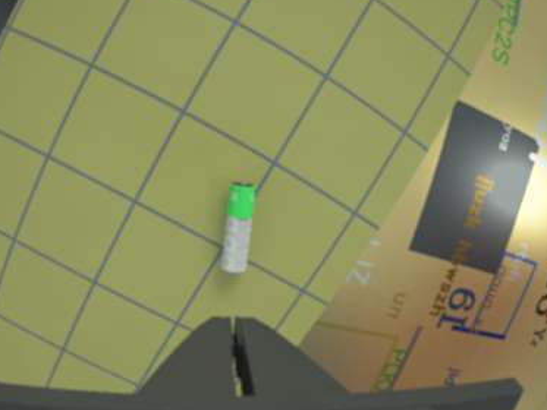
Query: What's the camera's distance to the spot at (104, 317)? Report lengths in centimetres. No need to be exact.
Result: around 25 centimetres
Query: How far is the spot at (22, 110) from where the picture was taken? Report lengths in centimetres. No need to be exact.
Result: around 21 centimetres
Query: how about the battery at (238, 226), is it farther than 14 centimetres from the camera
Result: yep
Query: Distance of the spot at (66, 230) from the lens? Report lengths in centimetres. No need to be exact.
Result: around 23 centimetres
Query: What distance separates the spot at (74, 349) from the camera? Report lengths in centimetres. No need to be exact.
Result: around 25 centimetres
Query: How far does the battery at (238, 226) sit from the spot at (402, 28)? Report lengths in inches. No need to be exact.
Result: around 6 inches
